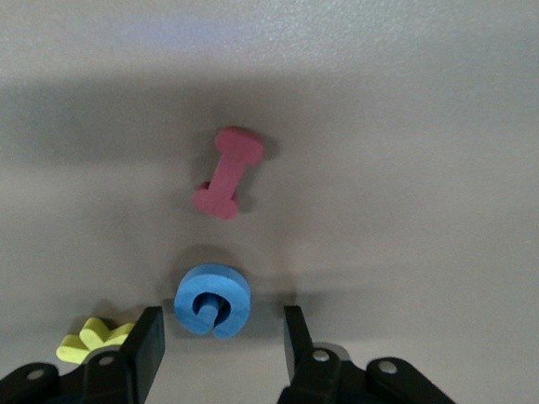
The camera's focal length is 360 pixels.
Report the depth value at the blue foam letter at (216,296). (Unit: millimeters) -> 150 millimetres or so.
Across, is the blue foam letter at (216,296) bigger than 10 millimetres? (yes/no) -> Yes
